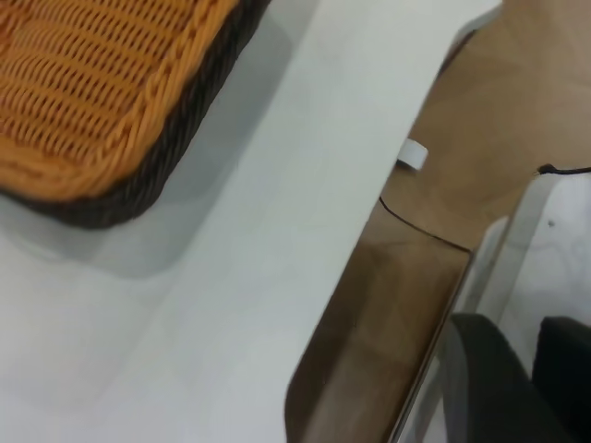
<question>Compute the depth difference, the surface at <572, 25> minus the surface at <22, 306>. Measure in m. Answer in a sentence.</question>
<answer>Taking the surface at <22, 306> as the reference, the surface at <572, 25> is farther away by 1.216 metres.</answer>
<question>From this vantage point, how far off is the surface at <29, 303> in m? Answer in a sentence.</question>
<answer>The surface at <29, 303> sits 0.382 metres from the camera.</answer>
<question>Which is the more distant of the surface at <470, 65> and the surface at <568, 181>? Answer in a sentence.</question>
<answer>Of the surface at <470, 65> and the surface at <568, 181>, the one with the larger depth is the surface at <470, 65>.</answer>
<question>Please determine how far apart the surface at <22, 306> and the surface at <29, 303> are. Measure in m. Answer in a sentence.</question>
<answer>The segment joining the surface at <22, 306> and the surface at <29, 303> has a length of 0.005 metres.</answer>
